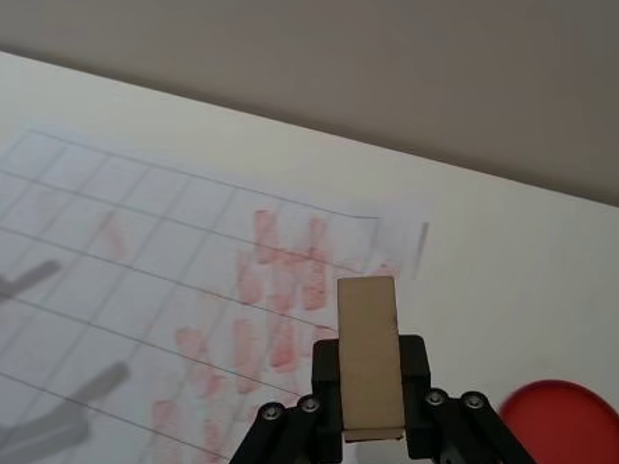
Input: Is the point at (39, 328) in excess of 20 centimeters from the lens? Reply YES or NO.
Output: YES
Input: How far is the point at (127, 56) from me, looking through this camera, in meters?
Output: 0.414 meters.
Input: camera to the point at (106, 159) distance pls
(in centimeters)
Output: The depth is 37.6 centimeters.
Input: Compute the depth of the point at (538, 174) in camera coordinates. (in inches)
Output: I'd say 13.1 inches.
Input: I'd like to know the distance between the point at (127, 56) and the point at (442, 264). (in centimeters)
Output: 27.8 centimeters or so.
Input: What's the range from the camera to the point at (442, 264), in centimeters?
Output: Roughly 30.9 centimeters from the viewpoint.
